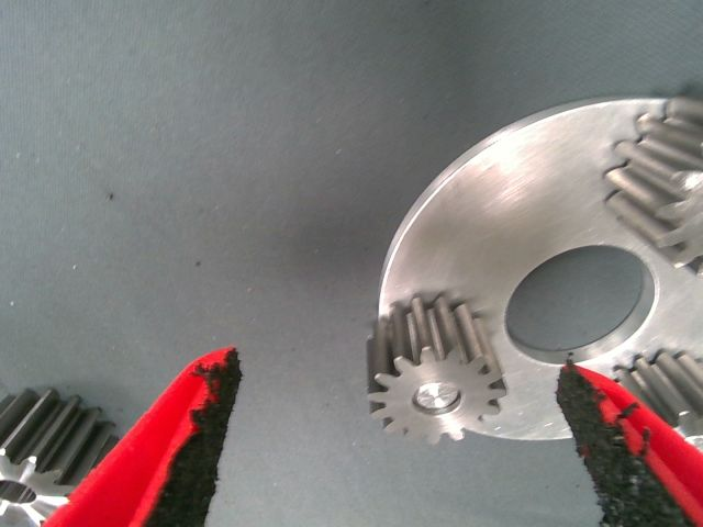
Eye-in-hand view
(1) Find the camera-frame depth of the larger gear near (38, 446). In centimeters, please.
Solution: ~16 centimeters
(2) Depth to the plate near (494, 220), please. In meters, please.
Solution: ~0.13 meters
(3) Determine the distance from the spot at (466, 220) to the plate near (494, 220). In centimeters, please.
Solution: ~1 centimeter
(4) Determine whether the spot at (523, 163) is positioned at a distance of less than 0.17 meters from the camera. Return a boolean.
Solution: true
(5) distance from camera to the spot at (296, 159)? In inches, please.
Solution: ~5 inches
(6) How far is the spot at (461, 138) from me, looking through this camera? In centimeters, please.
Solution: ~13 centimeters
